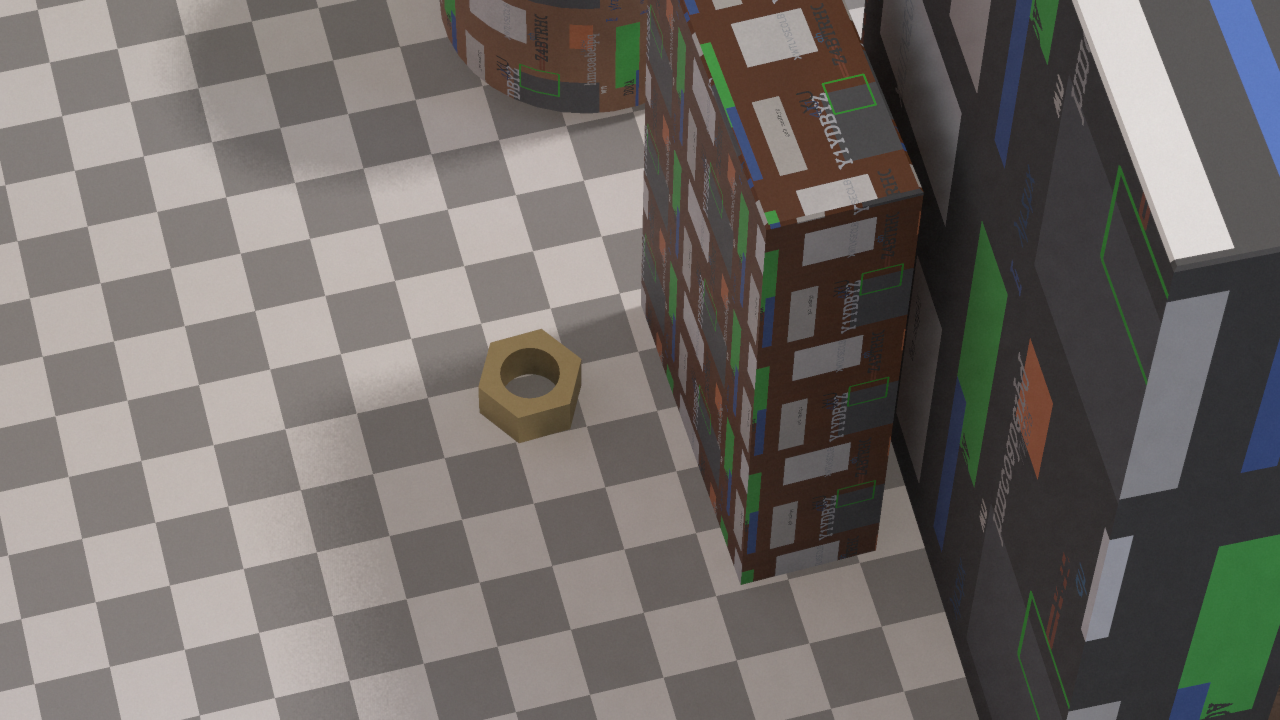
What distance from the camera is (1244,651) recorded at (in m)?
0.865

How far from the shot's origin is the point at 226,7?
109.7 centimetres

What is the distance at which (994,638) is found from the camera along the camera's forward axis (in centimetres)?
93.5

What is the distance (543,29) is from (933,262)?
16.8 cm

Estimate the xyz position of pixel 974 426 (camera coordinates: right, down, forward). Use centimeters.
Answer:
(8.2, 1.6, 91.2)

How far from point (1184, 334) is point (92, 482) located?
14.87 inches

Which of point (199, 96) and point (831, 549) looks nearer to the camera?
point (831, 549)

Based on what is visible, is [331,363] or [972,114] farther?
[331,363]

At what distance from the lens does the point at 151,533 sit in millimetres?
1001

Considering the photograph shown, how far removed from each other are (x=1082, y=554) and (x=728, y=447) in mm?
156

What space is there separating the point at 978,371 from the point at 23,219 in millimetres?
306

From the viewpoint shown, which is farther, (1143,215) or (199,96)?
(199,96)

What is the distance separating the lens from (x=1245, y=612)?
84.8cm

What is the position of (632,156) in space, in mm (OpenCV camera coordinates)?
(-2, -59, 1070)

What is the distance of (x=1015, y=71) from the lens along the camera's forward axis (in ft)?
2.644

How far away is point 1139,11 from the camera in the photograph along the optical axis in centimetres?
74.7

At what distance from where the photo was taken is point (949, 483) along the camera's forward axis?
953 mm
